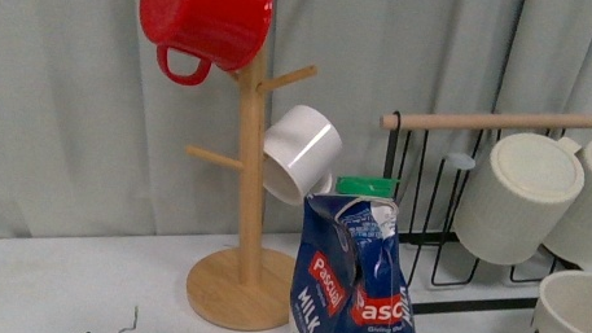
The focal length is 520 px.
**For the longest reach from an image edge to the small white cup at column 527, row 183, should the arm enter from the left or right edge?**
left

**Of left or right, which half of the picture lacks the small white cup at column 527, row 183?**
left

